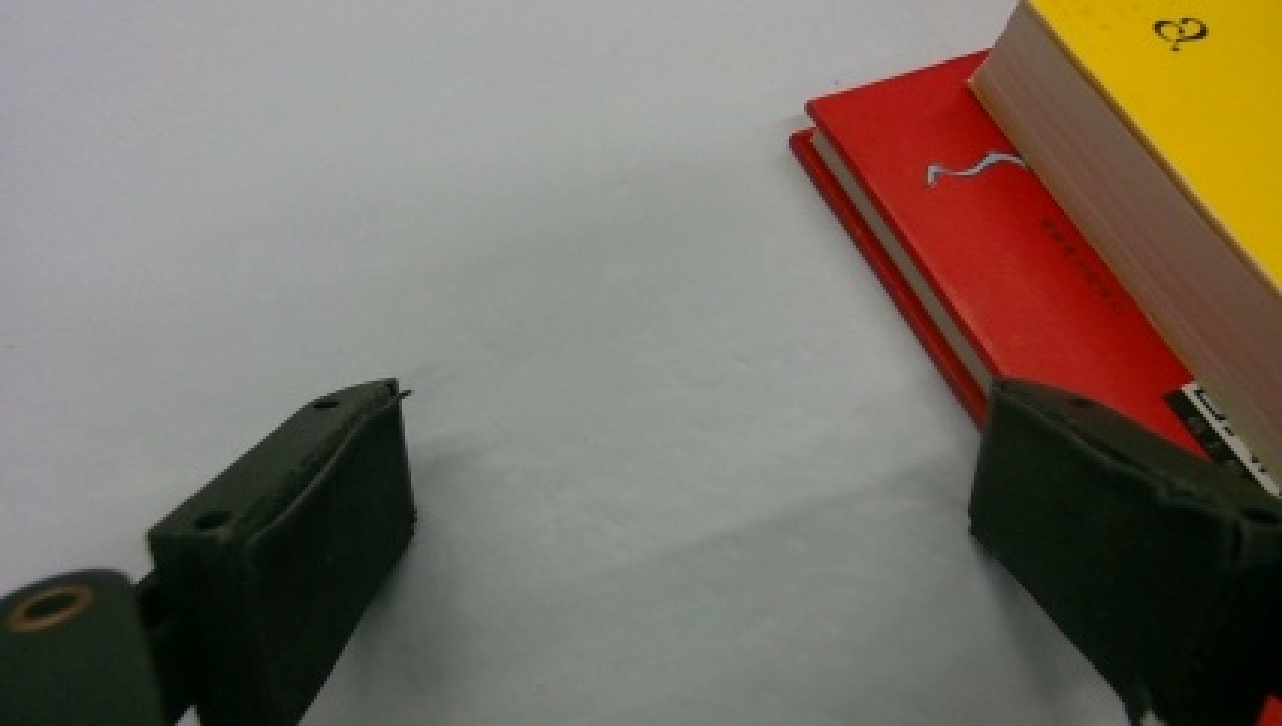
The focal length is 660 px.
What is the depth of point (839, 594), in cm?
9.5
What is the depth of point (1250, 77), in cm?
9.9
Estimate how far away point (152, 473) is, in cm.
10.2
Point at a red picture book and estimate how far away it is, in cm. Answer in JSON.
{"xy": [1017, 310], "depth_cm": 10.2}
